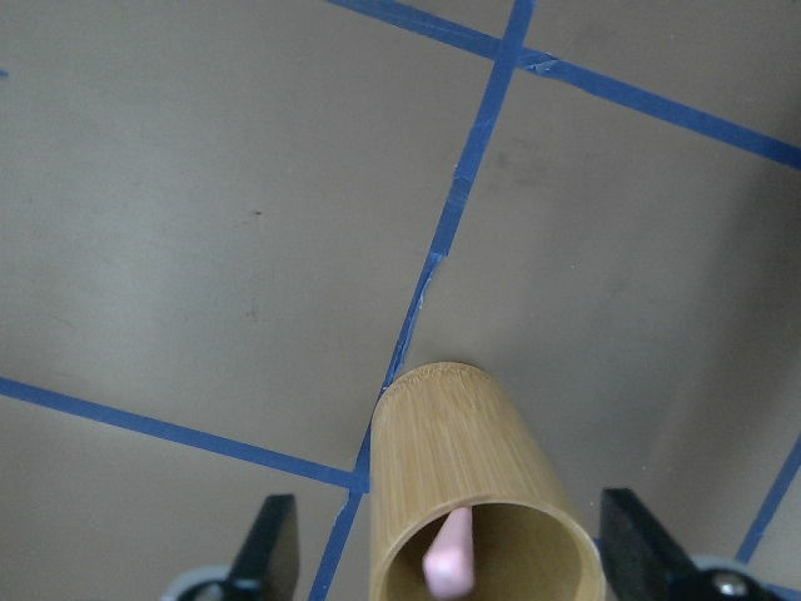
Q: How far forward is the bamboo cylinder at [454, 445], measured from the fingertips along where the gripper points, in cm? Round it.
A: 7 centimetres
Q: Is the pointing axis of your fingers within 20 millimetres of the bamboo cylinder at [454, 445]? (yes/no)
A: yes
